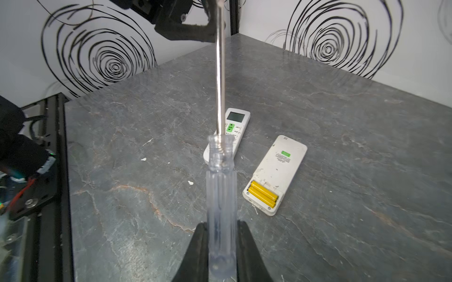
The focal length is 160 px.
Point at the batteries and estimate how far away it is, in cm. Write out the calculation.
Position in the image: (262, 194)
Edge pixels: (250, 185), (275, 202)
Span in the image = √((275 − 250)² + (202 − 185)²) = 30 px
Real span ≈ 4.4 cm
Distance = focal length × real span / span in the image = 160 × 4.4 / 30 = 23.5 cm
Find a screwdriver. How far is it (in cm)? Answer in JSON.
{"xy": [221, 195], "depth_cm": 8.3}
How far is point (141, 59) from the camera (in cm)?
60.6
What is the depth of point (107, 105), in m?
0.456
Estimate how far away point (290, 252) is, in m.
0.206
